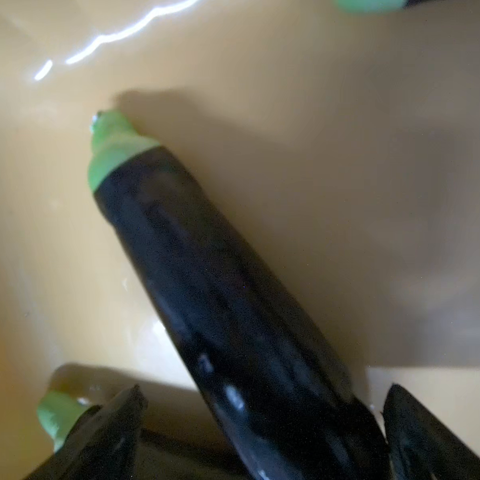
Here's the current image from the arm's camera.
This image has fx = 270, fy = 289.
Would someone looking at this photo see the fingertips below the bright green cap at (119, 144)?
Yes.

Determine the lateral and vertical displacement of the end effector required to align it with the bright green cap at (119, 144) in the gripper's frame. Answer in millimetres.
Move 46 mm to the left and 77 mm up.

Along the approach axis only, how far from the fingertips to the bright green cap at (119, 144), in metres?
The bright green cap at (119, 144): 0.028 m.

